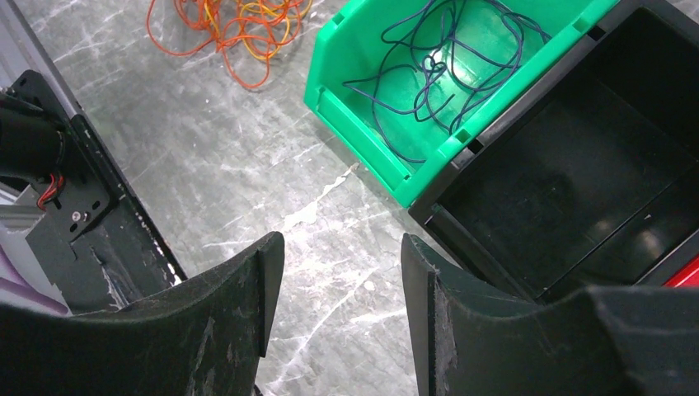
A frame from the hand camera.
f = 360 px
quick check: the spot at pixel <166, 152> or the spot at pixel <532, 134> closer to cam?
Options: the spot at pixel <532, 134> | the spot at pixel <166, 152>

the spot at pixel <532, 134>

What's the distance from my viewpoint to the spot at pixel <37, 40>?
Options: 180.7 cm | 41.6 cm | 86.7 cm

41.6 cm

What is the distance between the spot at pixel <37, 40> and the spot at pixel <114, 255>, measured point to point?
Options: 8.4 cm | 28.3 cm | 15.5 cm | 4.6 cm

28.3 cm

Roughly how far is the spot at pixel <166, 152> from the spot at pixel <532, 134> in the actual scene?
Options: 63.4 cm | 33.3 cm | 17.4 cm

33.3 cm

